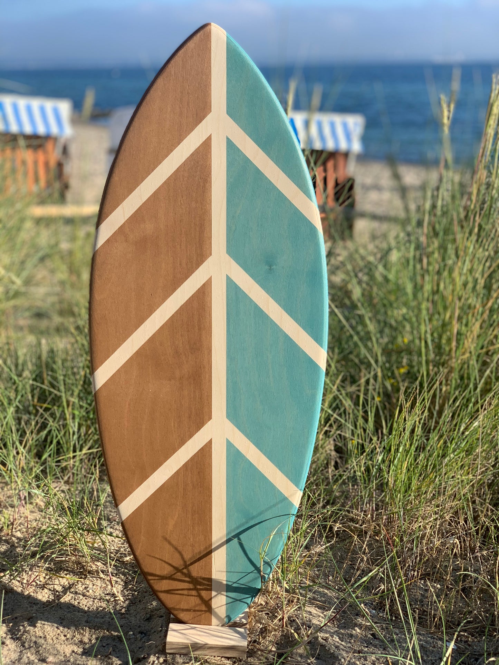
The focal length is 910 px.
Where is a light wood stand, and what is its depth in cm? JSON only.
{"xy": [209, 638], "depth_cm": 117.1}
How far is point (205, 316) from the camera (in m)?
1.168
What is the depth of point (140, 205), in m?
1.153
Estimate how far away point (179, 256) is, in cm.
115.4
